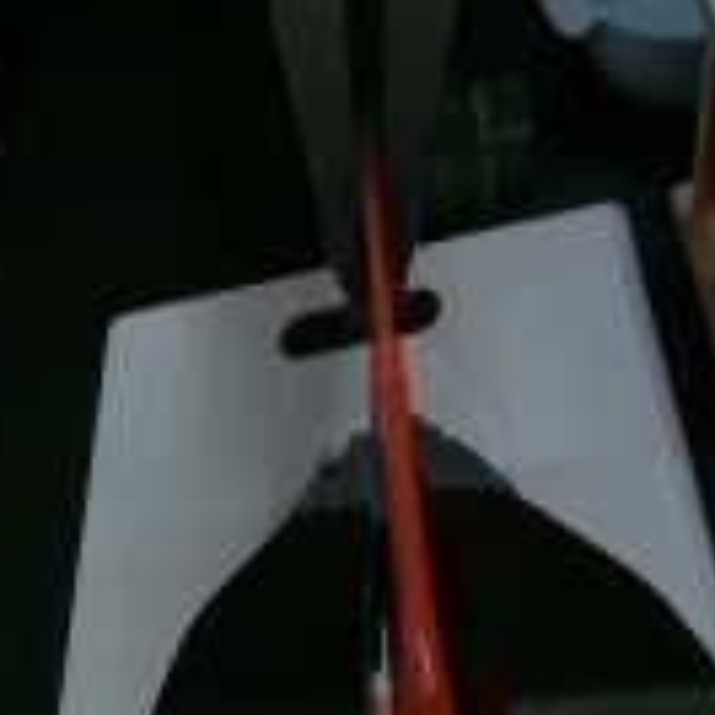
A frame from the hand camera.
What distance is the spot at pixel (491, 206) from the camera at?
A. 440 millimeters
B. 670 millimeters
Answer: A
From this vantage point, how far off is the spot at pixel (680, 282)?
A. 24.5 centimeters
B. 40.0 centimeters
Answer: B
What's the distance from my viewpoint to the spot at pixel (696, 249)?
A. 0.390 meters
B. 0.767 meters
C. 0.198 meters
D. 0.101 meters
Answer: A
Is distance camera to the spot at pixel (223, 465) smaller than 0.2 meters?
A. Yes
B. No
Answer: B
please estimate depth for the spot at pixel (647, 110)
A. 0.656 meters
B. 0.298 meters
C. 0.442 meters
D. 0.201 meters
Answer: C
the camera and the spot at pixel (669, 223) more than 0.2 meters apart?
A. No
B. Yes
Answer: B
